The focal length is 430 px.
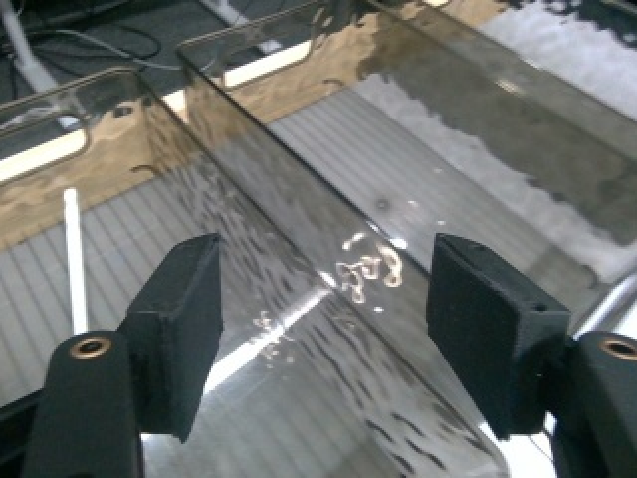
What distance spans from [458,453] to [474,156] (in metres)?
0.220

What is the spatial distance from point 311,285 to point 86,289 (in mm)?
135

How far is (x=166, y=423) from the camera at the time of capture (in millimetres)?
70

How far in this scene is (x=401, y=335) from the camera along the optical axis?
21.8 centimetres

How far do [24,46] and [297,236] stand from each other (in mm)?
1471

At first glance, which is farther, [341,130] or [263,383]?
[341,130]

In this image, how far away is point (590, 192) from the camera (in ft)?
0.888

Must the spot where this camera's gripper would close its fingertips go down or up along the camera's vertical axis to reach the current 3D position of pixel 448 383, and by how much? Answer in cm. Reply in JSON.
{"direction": "down", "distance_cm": 6.0}

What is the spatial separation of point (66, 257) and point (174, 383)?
0.211 metres

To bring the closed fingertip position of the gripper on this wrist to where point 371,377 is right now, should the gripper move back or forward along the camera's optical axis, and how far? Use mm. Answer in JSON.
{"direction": "forward", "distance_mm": 69}

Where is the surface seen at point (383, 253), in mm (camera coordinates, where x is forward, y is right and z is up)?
(194, 28, -7)

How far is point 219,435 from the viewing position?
200 millimetres

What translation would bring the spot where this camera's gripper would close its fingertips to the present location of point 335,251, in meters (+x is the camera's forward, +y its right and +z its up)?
(0.112, 0.007, 0.001)

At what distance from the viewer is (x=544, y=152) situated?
280 mm

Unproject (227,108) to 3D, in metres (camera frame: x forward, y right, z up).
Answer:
(0.234, -0.050, 0.072)

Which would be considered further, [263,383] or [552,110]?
[552,110]

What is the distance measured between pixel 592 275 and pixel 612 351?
26.0cm

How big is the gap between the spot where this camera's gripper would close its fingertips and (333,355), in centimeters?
10.0

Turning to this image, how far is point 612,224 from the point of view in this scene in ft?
0.881

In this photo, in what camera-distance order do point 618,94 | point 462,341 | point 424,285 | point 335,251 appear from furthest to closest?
point 618,94 → point 335,251 → point 424,285 → point 462,341

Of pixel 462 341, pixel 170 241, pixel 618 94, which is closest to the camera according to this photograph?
pixel 462 341

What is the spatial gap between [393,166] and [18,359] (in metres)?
0.263

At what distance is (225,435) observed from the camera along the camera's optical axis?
201 millimetres

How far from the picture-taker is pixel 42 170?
0.794 ft

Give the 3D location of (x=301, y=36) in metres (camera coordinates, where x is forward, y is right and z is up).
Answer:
(0.317, -0.013, 0.149)

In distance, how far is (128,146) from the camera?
0.265 meters

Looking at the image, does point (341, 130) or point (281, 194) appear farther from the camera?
point (341, 130)
